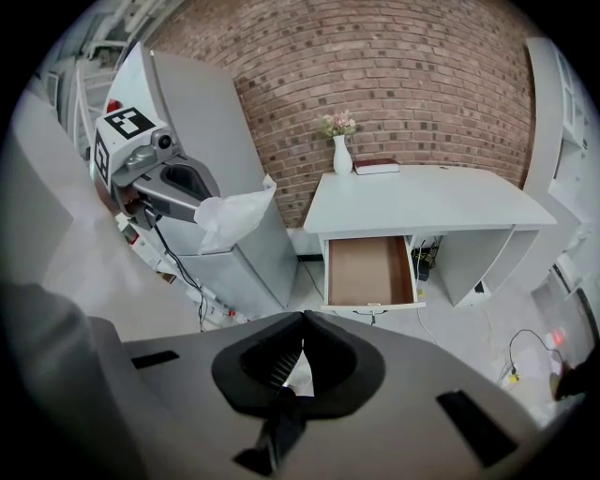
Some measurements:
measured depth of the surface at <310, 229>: 42.0 centimeters
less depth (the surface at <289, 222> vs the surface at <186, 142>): The surface at <186, 142>
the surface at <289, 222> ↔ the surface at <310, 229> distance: 78.7 centimeters
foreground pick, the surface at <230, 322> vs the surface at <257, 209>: The surface at <257, 209>
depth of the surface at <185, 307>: 109.4 centimeters
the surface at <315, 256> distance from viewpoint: 132.8 centimeters
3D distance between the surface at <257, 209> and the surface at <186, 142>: 49.3 centimeters
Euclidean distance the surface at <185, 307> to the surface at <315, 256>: 140.1 centimeters
